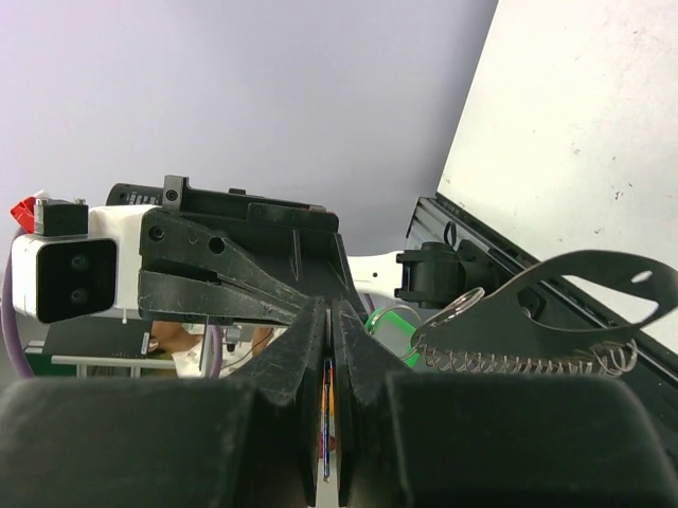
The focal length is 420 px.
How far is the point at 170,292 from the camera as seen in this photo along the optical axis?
0.682ft

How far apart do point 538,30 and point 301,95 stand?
0.370 meters

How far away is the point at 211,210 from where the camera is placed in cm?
22.6

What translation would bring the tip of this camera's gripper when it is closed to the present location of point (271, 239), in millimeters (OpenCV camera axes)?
(-31, -25, 68)

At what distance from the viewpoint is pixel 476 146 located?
692 mm

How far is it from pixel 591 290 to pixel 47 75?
2.569 ft

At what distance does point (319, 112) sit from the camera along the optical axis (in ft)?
2.383

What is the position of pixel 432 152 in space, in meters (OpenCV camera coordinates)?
(0.186, -0.194, 0.810)

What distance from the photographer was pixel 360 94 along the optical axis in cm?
73.1

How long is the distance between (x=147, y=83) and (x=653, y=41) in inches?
25.81

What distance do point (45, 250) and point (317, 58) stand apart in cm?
60.3

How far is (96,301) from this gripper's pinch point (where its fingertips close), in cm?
13.7

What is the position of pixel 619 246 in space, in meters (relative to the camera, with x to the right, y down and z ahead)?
(0.295, -0.007, 0.431)

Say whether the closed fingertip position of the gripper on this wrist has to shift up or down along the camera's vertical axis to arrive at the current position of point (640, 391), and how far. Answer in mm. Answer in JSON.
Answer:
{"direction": "down", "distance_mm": 113}

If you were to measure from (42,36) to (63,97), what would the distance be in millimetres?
82

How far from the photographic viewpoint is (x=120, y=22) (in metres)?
0.601

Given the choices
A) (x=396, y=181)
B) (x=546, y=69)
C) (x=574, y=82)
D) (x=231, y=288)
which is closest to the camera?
(x=231, y=288)

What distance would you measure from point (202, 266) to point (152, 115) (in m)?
0.566

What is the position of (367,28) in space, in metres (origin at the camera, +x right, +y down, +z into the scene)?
(0.050, -0.373, 0.688)

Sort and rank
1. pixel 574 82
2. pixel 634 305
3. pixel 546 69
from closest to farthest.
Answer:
pixel 634 305, pixel 574 82, pixel 546 69

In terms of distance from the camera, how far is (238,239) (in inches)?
8.42

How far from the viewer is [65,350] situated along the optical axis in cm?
91.6

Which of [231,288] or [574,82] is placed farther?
[574,82]

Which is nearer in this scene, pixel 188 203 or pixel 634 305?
pixel 188 203

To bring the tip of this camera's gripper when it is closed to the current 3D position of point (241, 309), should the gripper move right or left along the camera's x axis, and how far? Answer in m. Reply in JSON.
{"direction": "left", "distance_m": 0.040}

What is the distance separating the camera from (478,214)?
0.666m

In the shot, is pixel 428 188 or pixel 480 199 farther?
pixel 428 188
